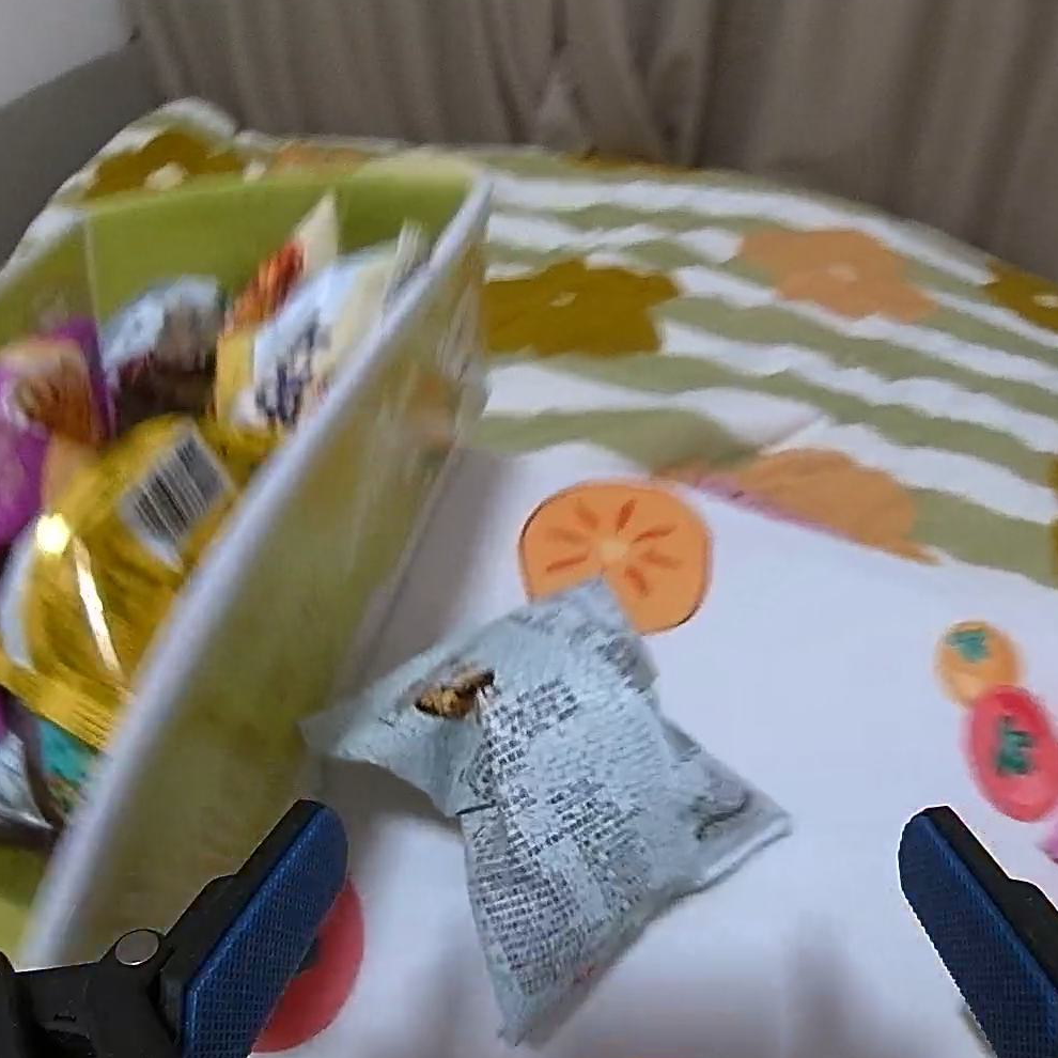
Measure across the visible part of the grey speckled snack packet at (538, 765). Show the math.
Real size: about 9.0 cm
Edges: (458, 645), (644, 922)
Size in the image = sqrt((644 - 458)^2 + (922 - 645)^2) = 334 px
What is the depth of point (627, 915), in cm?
16.0
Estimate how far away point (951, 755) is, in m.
0.23
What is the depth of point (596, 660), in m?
0.17
